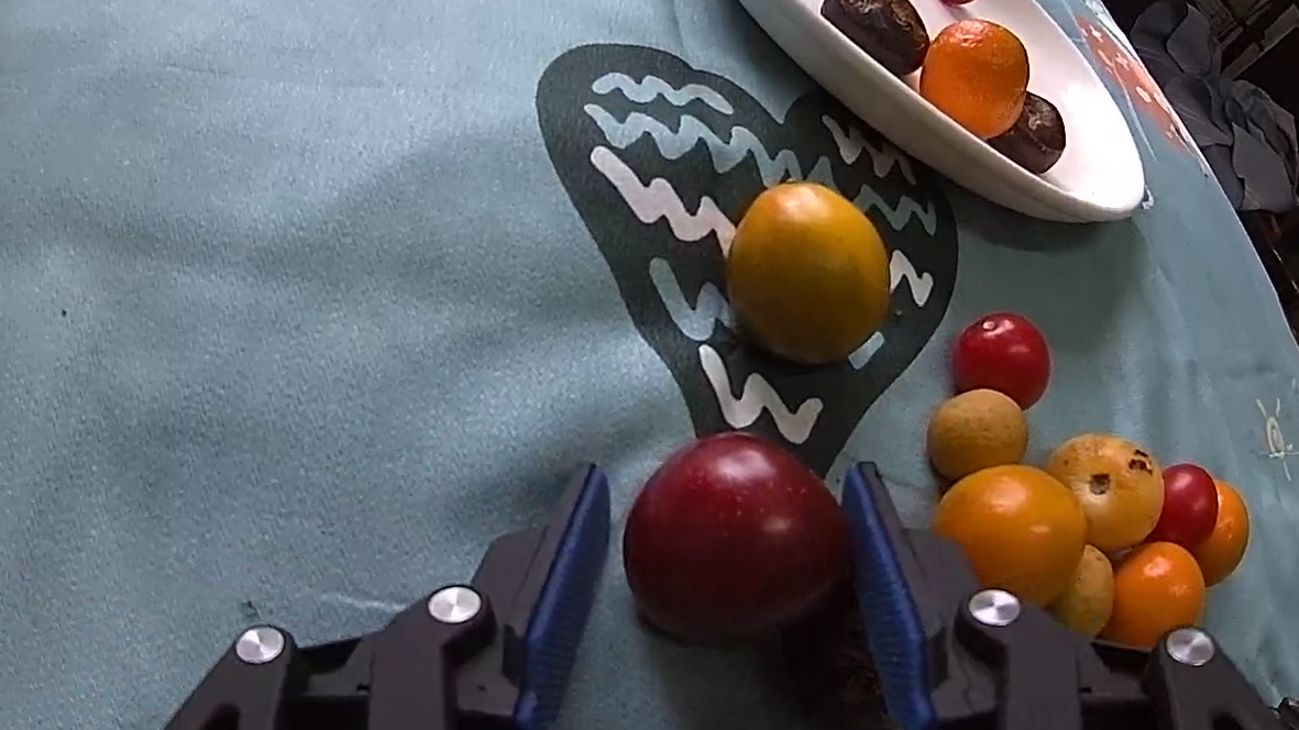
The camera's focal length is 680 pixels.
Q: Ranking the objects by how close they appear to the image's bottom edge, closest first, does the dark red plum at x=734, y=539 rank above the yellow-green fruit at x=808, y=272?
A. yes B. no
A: A.
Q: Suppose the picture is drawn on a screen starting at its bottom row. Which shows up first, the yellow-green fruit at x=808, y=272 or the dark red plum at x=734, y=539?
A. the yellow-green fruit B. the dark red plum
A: B.
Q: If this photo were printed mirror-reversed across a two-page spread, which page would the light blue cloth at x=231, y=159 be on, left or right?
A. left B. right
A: B.
